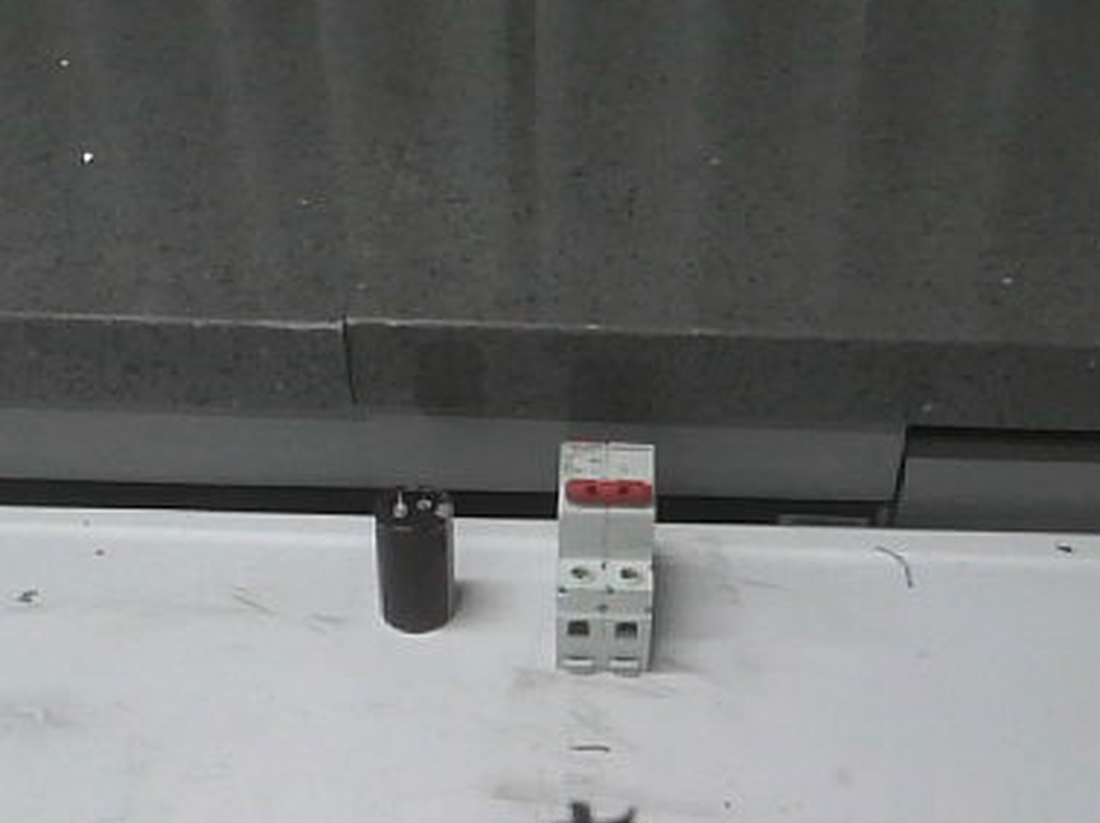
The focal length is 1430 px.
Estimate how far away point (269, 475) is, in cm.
61.9
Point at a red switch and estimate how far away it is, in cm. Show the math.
Position in the image: (603, 559)
Opposite edges: (606, 443), (606, 670)
Size in the image = 670 - 443 = 227 px
Real size ≈ 8.5 cm
Distance = focal length · real size / size in the image = 1430 · 8.5 / 227 = 53.5 cm
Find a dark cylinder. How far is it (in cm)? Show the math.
Position in the image: (414, 559)
Opposite edges: (376, 562), (452, 562)
Size in the image = 452 - 376 = 76 px
Real size ≈ 2.9 cm
Distance = focal length · real size / size in the image = 1430 · 2.9 / 76 = 54.6 cm
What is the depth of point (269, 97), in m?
0.738
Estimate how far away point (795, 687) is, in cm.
53.6
